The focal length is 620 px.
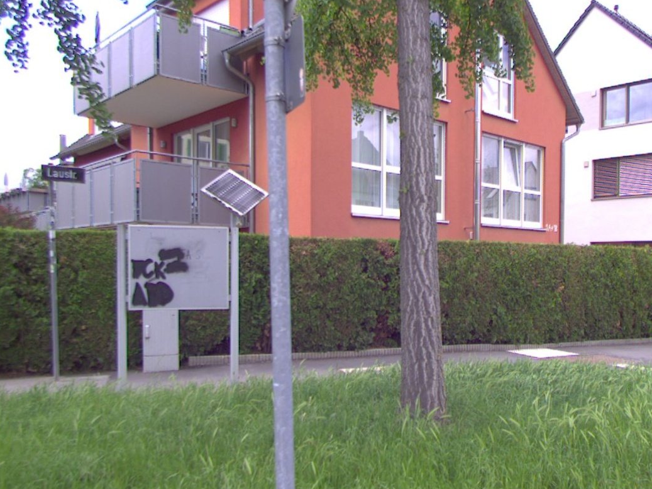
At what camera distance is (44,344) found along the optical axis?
894cm

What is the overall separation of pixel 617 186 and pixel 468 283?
18.7m

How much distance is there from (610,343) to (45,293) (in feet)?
31.0

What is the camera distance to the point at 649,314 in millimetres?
11823

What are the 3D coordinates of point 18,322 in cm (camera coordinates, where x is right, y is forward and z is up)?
(-405, 877, -101)

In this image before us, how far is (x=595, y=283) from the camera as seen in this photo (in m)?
11.2

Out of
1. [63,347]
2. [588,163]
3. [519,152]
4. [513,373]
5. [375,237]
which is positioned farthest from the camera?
[588,163]

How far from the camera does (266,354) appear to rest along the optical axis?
374 inches

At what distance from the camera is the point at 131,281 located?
6.51 meters

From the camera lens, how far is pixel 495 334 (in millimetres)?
10552

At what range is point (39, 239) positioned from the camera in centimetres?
892

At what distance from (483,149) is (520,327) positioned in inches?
252

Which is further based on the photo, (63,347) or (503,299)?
(503,299)

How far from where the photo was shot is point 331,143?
12.3m

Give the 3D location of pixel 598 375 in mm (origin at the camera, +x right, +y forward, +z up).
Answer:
(2810, 6116, -1295)

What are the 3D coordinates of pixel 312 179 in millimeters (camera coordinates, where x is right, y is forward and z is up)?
(-213, 12005, 1183)

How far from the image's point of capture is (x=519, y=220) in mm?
16403

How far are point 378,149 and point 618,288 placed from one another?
5.60 metres

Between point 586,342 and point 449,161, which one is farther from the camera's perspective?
point 449,161

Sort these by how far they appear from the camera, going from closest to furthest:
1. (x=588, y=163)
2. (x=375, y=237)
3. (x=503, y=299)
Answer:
(x=503, y=299) < (x=375, y=237) < (x=588, y=163)

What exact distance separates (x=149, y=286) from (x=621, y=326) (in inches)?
358

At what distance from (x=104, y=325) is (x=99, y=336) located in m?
0.15
